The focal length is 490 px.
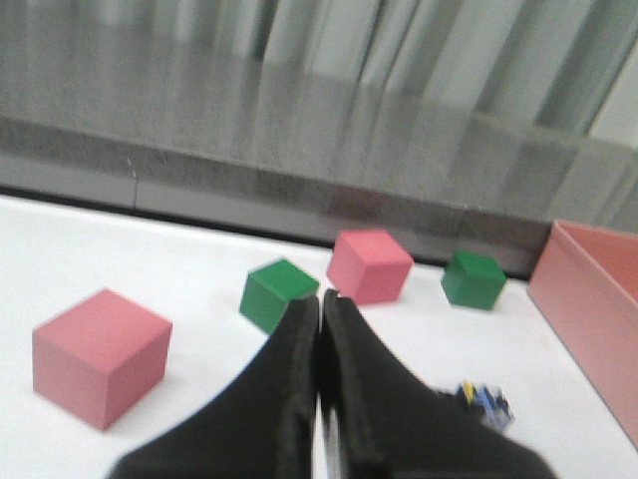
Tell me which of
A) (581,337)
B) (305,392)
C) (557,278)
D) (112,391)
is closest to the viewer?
(305,392)

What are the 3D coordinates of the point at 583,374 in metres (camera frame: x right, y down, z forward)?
(0.267, 0.159, 0.499)

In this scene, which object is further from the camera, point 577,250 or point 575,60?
point 575,60

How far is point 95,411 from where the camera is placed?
31.4cm

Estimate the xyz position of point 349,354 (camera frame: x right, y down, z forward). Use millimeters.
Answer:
(5, 24, 87)

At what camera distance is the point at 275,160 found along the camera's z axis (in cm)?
55.9

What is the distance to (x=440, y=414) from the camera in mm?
67

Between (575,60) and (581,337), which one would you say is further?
(575,60)

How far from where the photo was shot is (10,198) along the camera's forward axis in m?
0.533

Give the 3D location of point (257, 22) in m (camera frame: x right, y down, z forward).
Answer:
(-0.136, -0.426, 1.075)

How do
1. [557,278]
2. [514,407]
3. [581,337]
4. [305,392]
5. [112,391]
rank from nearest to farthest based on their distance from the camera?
[305,392] → [112,391] → [514,407] → [581,337] → [557,278]

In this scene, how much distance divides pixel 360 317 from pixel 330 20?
1.073m

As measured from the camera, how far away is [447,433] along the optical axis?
6.2cm

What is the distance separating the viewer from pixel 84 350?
30.5 cm

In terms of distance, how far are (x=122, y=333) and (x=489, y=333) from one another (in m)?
0.374

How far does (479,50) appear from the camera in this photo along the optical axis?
3.732 feet

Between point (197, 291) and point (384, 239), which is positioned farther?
point (384, 239)

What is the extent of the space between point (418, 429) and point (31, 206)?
569 mm

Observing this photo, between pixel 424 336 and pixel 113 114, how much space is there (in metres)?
0.422

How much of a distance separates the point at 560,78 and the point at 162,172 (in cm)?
102.0

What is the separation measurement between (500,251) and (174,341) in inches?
15.90

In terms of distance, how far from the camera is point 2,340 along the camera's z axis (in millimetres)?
368

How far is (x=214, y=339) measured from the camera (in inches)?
16.68
